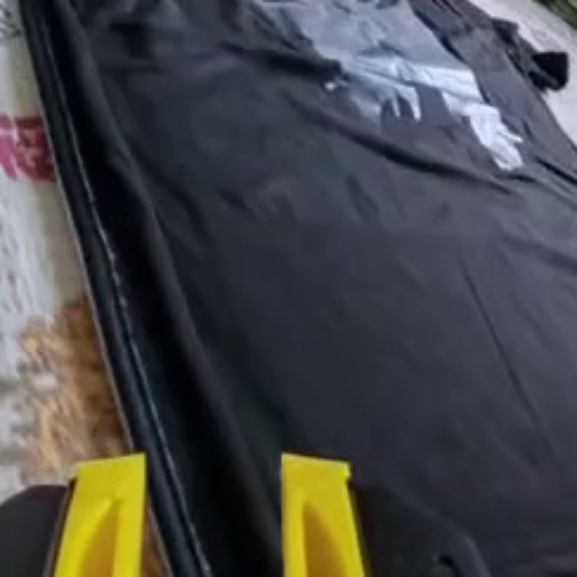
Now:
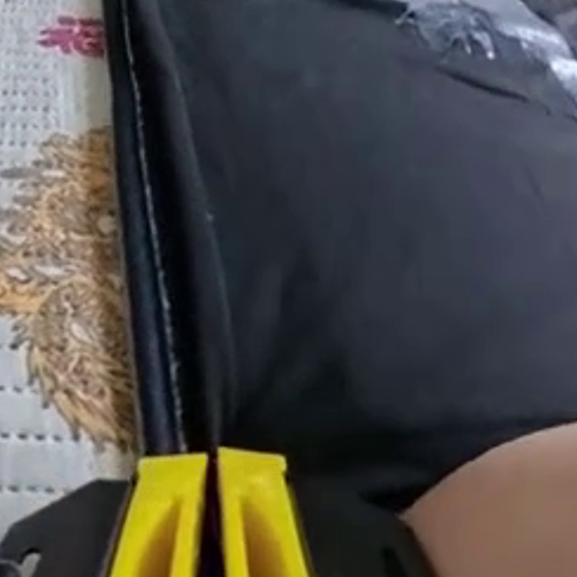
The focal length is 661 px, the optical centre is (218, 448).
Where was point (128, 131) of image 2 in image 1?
[114, 317]
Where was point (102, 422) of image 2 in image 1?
out of view
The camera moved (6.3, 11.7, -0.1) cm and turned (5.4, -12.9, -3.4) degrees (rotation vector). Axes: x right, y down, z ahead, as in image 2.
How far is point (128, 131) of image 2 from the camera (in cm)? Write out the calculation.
In image 1: (114, 317)
Lens distortion: too large to triangulate
Estimated depth ~ 28.6 cm
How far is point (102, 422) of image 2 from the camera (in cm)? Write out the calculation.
In image 1: out of view, so can't triangulate
Estimated depth ~ 20.7 cm
